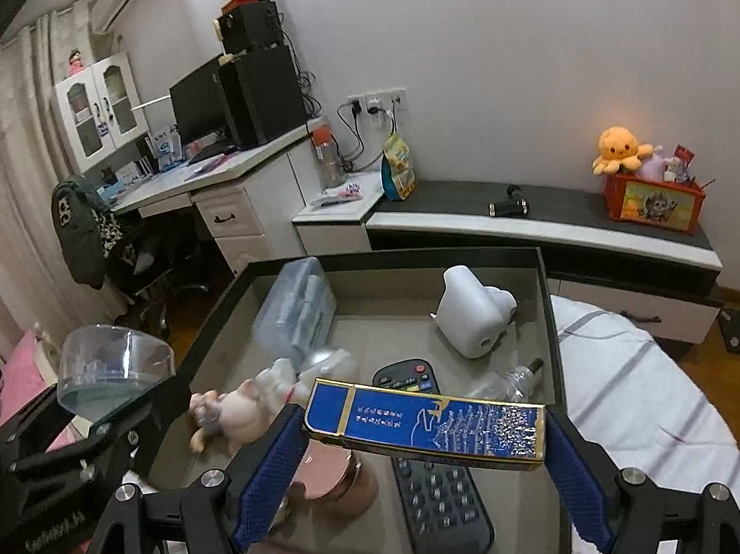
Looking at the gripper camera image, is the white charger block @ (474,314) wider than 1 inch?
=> yes
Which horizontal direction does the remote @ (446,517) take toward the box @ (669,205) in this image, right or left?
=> right
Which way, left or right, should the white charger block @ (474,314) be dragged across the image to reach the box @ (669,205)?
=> right
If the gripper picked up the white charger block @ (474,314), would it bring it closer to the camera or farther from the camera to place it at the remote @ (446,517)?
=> closer
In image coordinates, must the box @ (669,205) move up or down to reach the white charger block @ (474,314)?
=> down
